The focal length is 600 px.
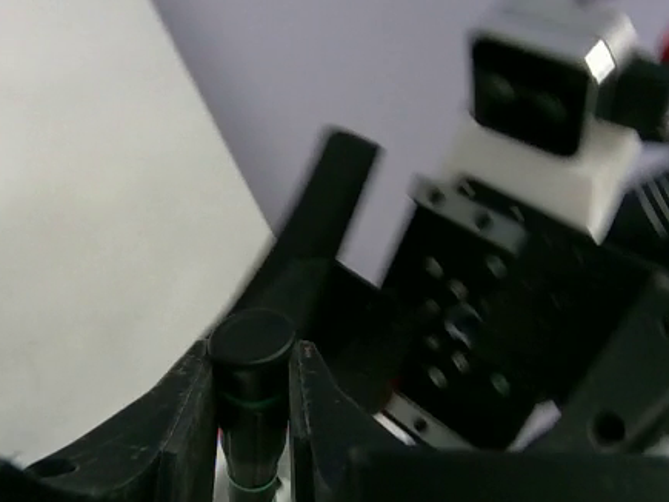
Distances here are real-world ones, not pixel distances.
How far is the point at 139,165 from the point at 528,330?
16.47 inches

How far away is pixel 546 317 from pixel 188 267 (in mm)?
402

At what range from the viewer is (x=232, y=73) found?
71.5cm

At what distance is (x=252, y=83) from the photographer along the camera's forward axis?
2.338 ft

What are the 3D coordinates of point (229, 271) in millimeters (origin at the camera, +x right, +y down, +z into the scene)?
(-107, 21, 605)

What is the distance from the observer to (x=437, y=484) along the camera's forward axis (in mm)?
34

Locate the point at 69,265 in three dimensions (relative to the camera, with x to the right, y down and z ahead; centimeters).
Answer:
(-19.3, 1.0, 42.2)

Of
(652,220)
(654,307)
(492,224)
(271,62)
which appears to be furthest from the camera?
(271,62)

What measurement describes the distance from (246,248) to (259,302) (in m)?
0.448

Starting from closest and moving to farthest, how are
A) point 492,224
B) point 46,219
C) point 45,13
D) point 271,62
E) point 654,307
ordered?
point 654,307
point 492,224
point 46,219
point 45,13
point 271,62

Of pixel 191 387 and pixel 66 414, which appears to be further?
pixel 66 414

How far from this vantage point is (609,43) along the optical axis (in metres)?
0.180

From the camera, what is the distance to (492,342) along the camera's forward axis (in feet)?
0.686

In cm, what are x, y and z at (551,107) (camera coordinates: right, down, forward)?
(6.5, -4.3, 19.0)

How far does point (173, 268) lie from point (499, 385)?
14.74 inches

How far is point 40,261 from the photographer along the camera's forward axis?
40.1cm

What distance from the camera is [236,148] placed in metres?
0.743

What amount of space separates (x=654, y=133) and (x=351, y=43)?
1.725ft

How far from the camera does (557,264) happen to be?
0.646 feet

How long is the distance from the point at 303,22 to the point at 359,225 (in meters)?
0.236

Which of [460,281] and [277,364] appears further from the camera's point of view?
[460,281]

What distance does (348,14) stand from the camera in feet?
2.168

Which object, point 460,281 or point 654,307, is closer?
point 654,307
